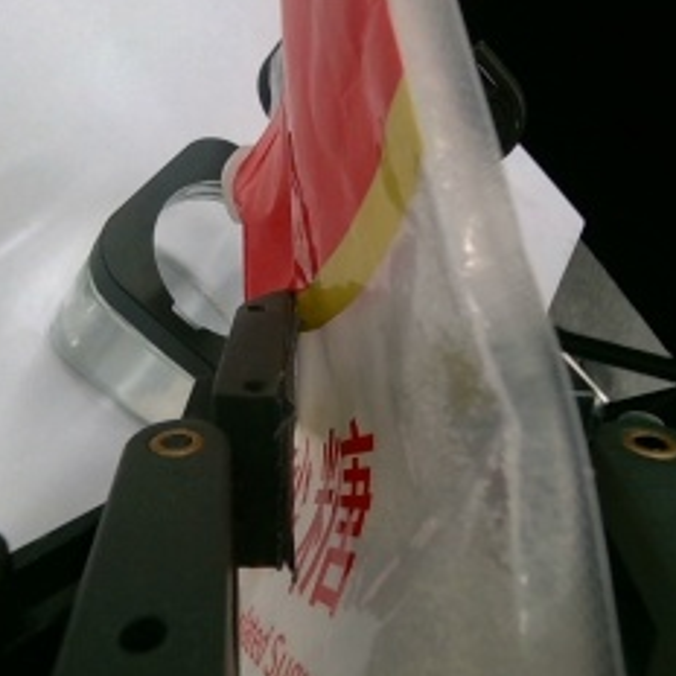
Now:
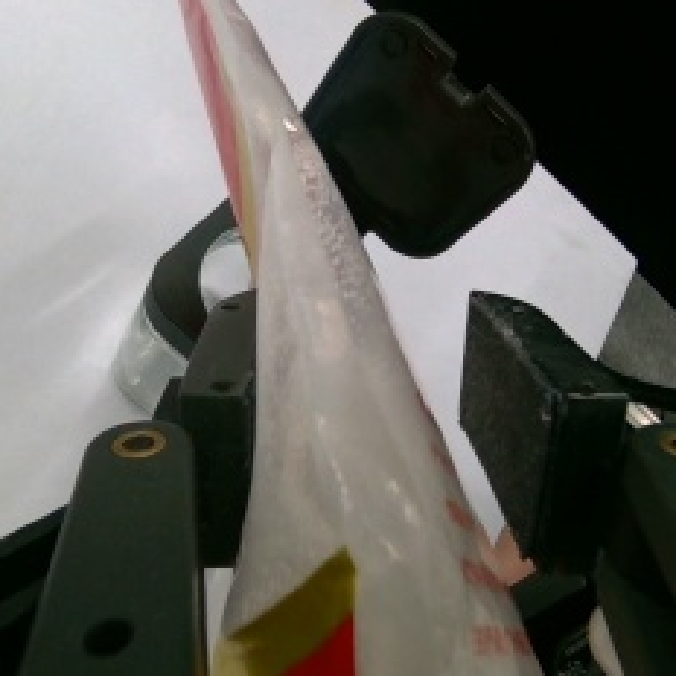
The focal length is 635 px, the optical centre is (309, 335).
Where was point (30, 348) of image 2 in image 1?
out of view
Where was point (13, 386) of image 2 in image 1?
out of view
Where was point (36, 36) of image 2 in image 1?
out of view
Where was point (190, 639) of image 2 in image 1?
on the gripper
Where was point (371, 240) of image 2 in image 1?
hidden
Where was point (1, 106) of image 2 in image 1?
out of view
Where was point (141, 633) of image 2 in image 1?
on the gripper
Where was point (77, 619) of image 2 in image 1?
on the gripper
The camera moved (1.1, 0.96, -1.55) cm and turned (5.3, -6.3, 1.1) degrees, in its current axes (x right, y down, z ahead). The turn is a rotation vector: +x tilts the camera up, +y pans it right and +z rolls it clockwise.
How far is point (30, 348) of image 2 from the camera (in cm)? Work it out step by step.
Match in image 1: out of view, so can't triangulate
Estimated depth ≈ 26.3 cm
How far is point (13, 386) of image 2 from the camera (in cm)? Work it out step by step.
Match in image 1: out of view, so can't triangulate
Estimated depth ≈ 25.4 cm
